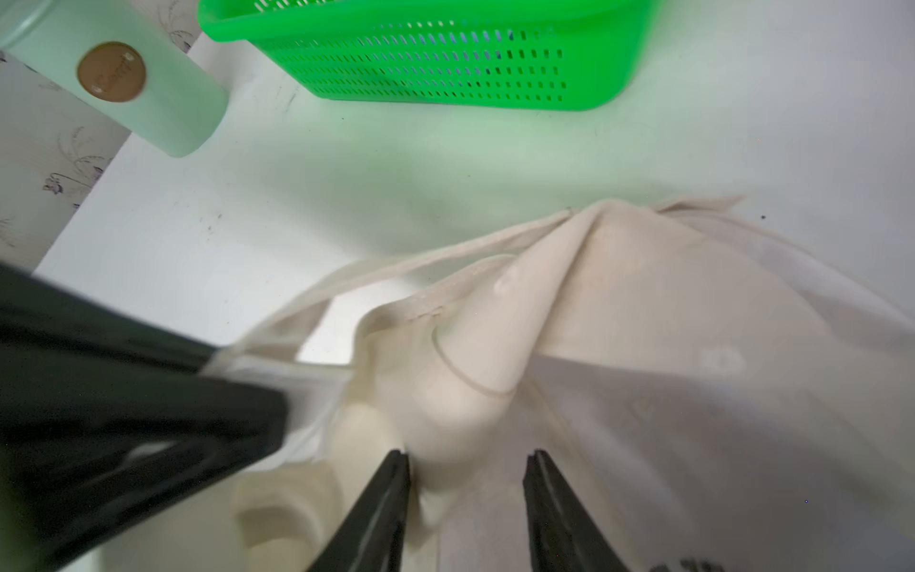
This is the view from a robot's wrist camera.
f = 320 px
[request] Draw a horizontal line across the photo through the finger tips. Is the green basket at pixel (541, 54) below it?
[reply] No.
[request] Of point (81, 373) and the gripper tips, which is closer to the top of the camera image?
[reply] Point (81, 373).
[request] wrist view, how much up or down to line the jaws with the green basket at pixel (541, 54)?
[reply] Up 11.5 cm.
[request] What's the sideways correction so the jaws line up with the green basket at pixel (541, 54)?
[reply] Right 4.3 cm.
